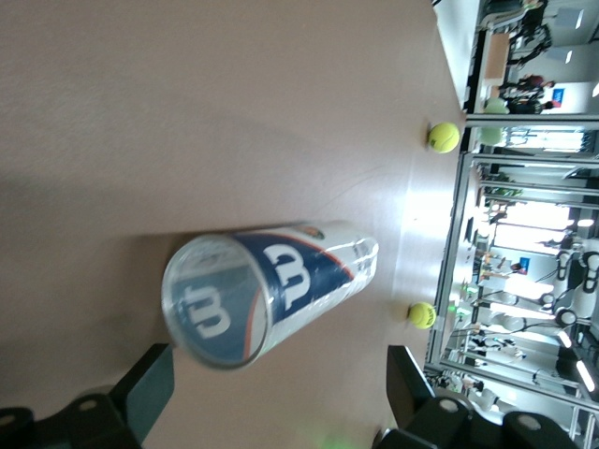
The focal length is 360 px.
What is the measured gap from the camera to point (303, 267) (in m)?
0.23

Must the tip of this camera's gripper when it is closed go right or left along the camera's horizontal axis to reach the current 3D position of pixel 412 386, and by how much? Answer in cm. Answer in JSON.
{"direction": "right", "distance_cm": 4.6}

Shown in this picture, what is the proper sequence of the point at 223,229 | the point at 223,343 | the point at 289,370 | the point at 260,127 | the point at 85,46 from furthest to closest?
the point at 289,370, the point at 260,127, the point at 223,229, the point at 223,343, the point at 85,46

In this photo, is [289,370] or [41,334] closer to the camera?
[41,334]

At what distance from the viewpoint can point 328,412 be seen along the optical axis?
0.51 meters

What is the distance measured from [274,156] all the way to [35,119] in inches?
7.02

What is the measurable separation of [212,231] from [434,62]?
775 millimetres

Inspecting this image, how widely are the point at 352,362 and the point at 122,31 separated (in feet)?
1.78

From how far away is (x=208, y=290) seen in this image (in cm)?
21.8

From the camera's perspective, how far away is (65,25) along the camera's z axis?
149 mm

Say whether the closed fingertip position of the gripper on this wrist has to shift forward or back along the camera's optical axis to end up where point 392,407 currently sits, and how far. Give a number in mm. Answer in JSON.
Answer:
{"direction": "back", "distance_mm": 24}

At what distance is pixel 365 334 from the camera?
629 mm

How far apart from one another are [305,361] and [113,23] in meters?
0.36

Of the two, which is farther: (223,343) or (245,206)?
(245,206)

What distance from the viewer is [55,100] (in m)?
0.15

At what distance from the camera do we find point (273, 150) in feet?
0.98

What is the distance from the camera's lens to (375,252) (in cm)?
36.0

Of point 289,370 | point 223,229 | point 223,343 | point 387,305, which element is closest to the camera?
point 223,343

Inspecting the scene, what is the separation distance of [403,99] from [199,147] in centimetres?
49.9

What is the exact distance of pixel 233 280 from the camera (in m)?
0.21

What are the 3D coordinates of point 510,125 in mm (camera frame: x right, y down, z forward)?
(750, -371, 1297)

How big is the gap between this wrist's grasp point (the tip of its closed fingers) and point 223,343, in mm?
57

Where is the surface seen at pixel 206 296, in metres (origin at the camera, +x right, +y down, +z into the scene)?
(-0.058, 0.041, 0.219)

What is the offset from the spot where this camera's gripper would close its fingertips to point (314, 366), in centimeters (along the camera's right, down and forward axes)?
(2.4, 10.6, 27.7)

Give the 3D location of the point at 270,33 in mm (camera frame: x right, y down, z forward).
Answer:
(-24, -147, 271)

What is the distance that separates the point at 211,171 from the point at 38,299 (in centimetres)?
12.0

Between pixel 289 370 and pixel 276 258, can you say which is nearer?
pixel 276 258
